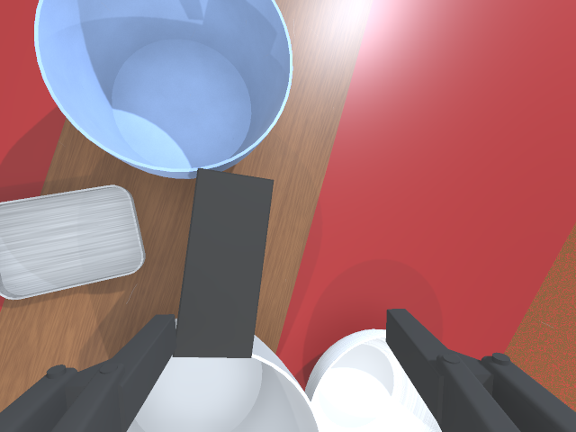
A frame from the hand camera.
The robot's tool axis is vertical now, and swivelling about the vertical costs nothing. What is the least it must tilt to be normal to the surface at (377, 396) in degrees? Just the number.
0

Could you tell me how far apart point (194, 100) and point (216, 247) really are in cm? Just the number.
18.6

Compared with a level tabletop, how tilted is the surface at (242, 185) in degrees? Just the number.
0

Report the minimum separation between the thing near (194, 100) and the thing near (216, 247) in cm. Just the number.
0.4

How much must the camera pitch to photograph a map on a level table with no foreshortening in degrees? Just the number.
15

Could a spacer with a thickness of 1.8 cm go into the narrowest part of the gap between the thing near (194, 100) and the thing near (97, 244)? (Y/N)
Y.

